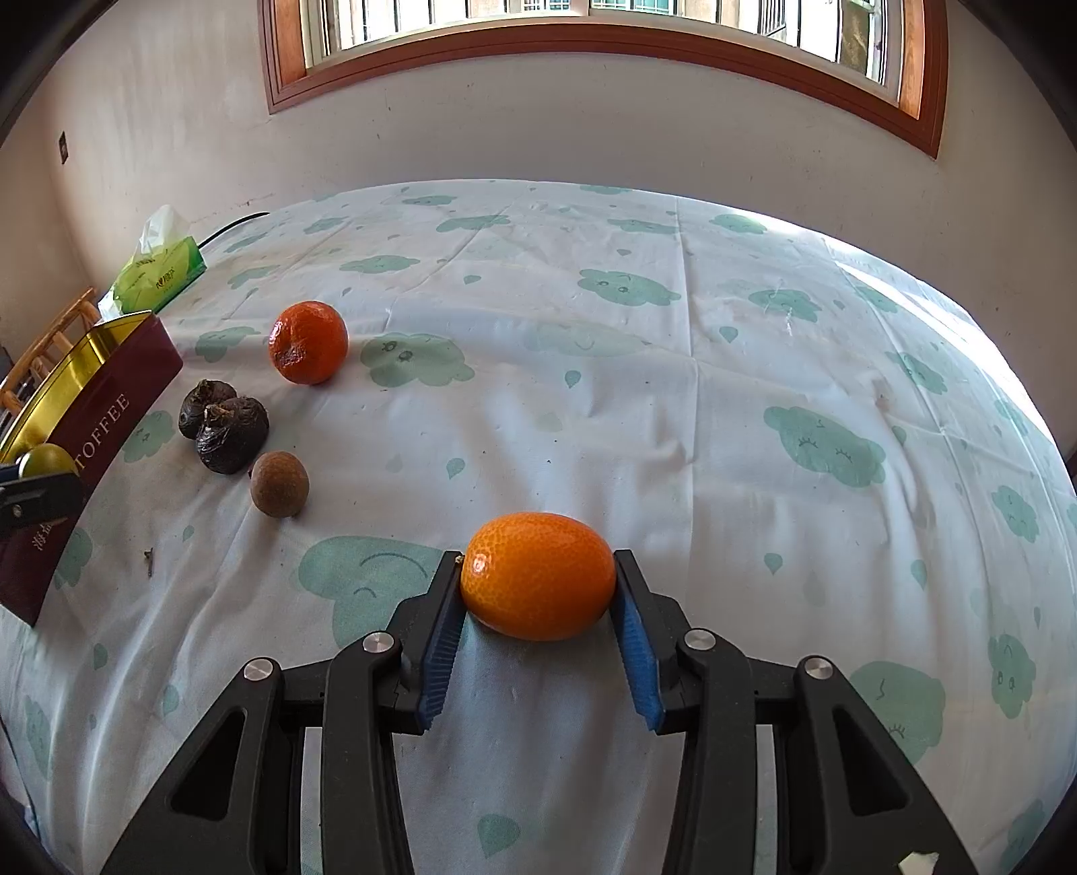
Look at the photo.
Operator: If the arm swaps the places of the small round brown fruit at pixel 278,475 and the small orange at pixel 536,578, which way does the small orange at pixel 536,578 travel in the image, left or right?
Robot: left
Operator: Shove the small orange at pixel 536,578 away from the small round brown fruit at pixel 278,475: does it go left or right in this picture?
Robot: right
